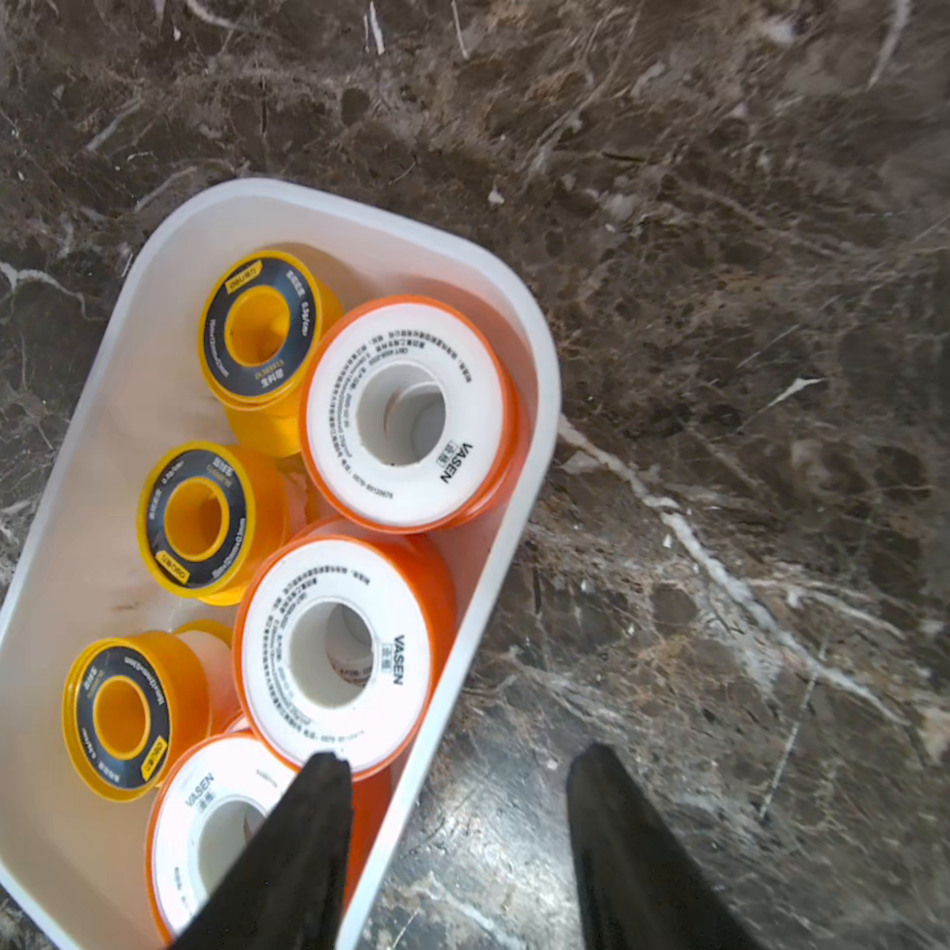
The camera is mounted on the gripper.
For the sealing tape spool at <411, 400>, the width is 74 mm.
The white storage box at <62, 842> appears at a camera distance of 191 mm.
